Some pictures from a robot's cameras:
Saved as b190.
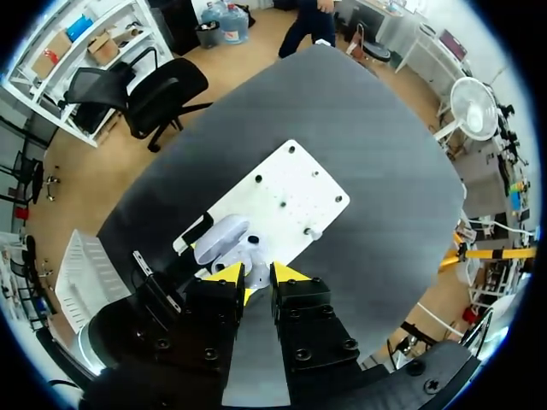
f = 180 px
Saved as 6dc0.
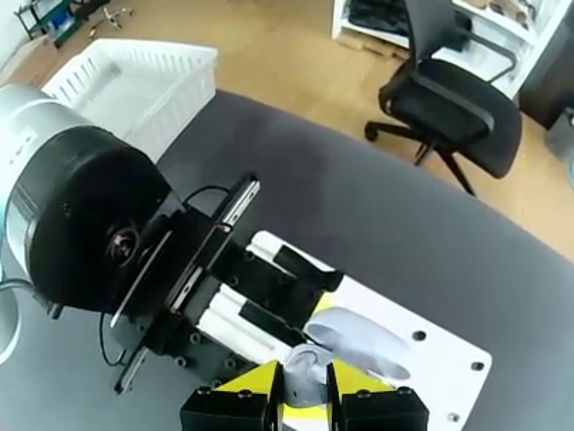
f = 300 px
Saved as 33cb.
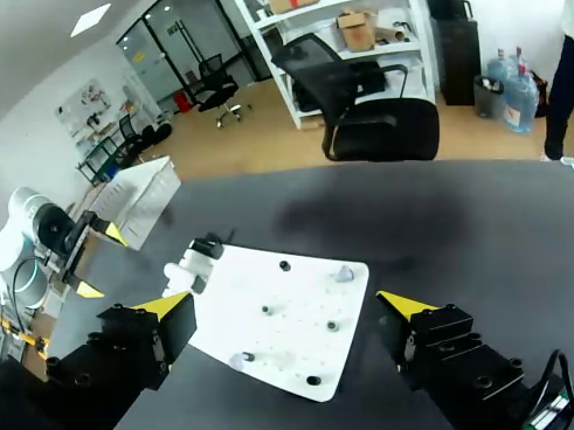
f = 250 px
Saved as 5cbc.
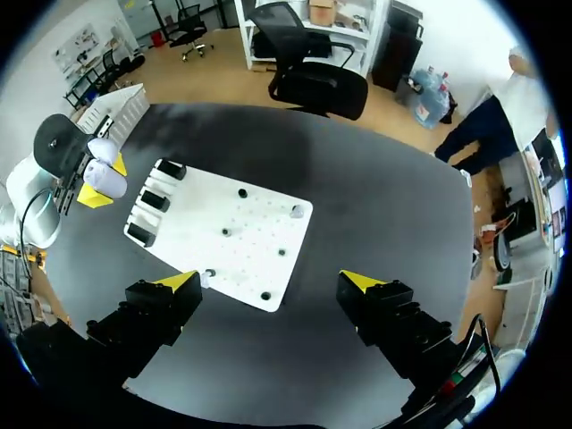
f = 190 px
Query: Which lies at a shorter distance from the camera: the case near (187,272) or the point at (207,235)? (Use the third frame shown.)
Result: the case near (187,272)
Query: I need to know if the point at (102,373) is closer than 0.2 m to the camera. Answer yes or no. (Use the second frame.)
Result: no
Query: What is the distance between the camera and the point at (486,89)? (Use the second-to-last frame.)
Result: about 1.132 m
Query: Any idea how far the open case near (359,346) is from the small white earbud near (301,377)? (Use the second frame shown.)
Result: about 0.025 m
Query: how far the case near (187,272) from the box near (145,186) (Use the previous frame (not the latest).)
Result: about 0.297 m
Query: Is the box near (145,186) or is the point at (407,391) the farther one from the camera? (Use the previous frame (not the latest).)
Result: the box near (145,186)
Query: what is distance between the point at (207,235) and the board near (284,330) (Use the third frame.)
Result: about 0.237 m
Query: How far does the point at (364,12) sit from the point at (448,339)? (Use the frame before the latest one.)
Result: about 1.755 m
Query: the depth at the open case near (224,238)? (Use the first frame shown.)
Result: about 0.120 m
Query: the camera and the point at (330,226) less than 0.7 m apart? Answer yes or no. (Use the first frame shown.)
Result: yes
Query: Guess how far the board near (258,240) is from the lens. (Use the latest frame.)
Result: about 0.251 m
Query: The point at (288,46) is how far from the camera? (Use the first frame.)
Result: about 1.117 m
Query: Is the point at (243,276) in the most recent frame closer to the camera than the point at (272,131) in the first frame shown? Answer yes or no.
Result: yes
